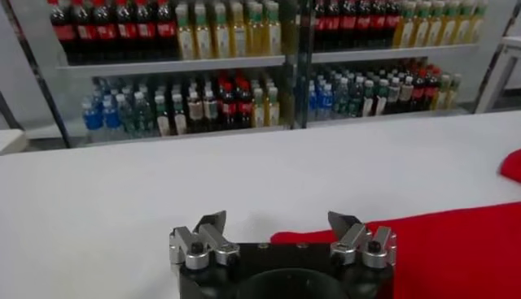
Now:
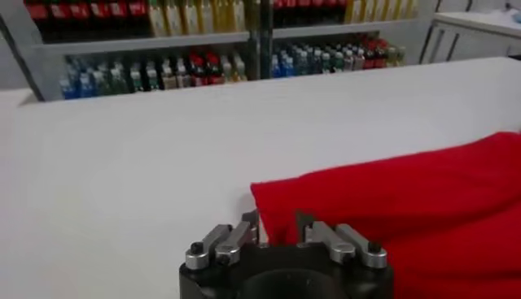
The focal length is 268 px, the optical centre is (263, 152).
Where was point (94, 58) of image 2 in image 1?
[120, 80]
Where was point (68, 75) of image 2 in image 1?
[92, 97]
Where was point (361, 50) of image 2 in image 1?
[409, 77]
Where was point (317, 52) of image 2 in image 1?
[359, 78]
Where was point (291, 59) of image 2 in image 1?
[329, 86]
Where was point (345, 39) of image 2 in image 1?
[390, 64]
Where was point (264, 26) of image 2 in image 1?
[303, 49]
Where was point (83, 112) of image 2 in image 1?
[68, 170]
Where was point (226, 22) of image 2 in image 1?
[260, 45]
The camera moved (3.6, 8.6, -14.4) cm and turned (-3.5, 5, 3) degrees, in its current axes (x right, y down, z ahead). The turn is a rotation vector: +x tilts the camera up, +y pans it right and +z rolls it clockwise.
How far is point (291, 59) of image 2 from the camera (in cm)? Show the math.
Match in image 1: (329, 86)
Lens distortion: small
Without the rotation = (329, 86) rotated by (3.5, -5, -3) degrees = (302, 67)
Shift in x = 302 - 291 = 11 px
Pixels from centre = 302 - 263 = 39 px
Depth = (focal length * move right - pixels from centre * move ahead) / shift = (268 * 3.6 - 39 * (-14.4)) / 11 = (964.8 - (-561.6)) / 11 = 1526.4 / 11 = 138.8 cm
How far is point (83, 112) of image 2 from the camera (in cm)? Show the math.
Match in image 1: (68, 170)
Lens distortion: small
Without the rotation = (68, 170) rotated by (3.5, -5, -3) degrees = (31, 166)
Shift in y = 166 - 112 = 54 px
Pixels from centre = 166 - 152 = 14 px
Depth = (focal length * move down - pixels from centre * move ahead) / shift = (268 * 8.6 - 14 * (-14.4)) / 54 = (2304.8 - (-201.6)) / 54 = 2506.4 / 54 = 46.4 cm
